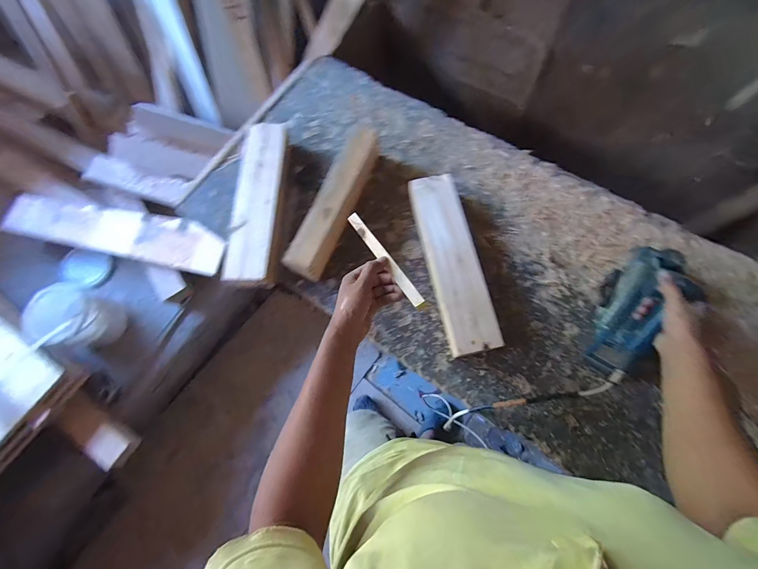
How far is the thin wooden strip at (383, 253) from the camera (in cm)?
47.6
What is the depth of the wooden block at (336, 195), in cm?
71.6
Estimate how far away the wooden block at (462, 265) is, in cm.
67.3
